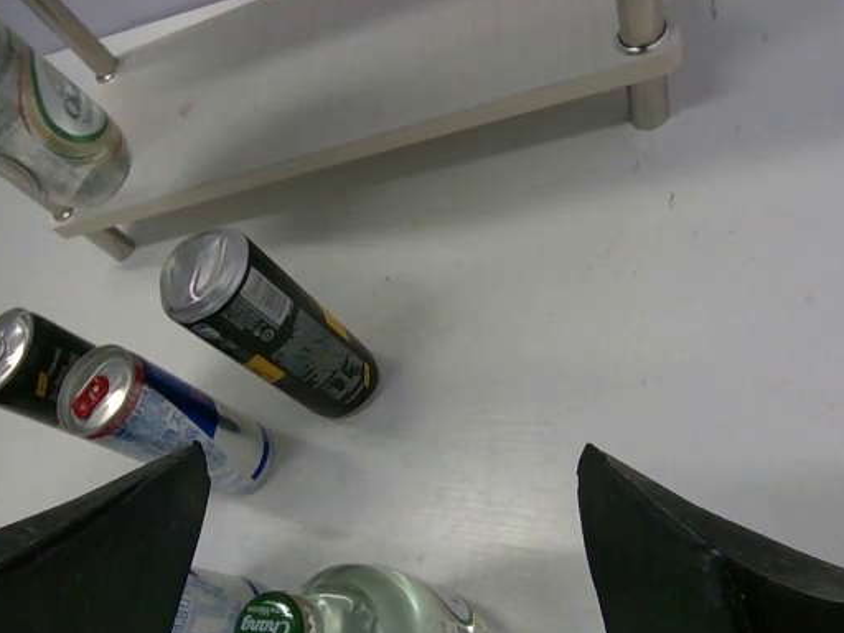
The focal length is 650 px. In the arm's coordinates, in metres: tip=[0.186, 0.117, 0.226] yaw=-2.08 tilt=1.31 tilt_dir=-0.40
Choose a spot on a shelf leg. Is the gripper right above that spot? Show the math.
Shelf leg: pixel (642, 18)
Spot straight below the gripper: (573, 578)
Gap right in the picture ≈ 0.080 m
Gap up in the picture ≈ 0.285 m
Picture right, in the arm's axes = (cos(yaw), sin(yaw)) = (cos(-2.08), sin(-2.08)) = (-0.487, -0.873)
Picture up, in the arm's axes = (-sin(yaw), cos(yaw)) = (0.873, -0.487)
Move = gap right × picture right + gap up × picture up = 0.080 × (-0.487, -0.873) + 0.285 × (0.873, -0.487) = (0.210, -0.209) m
Target = tip + move = (0.186, 0.117) + (0.210, -0.209) = (0.396, -0.092) m
Length of the move = √(0.210² + (-0.209)²) = 0.296 m
Lined up (within 0.02 m)? 0.296 ≥ 0.02, so no
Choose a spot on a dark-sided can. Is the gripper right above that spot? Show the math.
Dark-sided can: pixel (20, 360)
Spot straight below the gripper: (573, 578)
Gap right in the picture ≈ -0.261 m
Gap up in the picture ≈ 0.110 m
Picture right, in the arm's axes = (cos(yaw), sin(yaw)) = (cos(-2.08), sin(-2.08)) = (-0.487, -0.873)
Picture up, in the arm's axes = (-sin(yaw), cos(yaw)) = (0.873, -0.487)
Move = gap right × picture right + gap up × picture up = -0.261 × (-0.487, -0.873) + 0.110 × (0.873, -0.487) = (0.223, 0.174) m
Target = tip + move = (0.186, 0.117) + (0.223, 0.174) = (0.409, 0.291) m
Length of the move = √(0.223² + 0.174²) = 0.283 m
Lined up (within 0.02 m)? 0.283 ≥ 0.02, so no
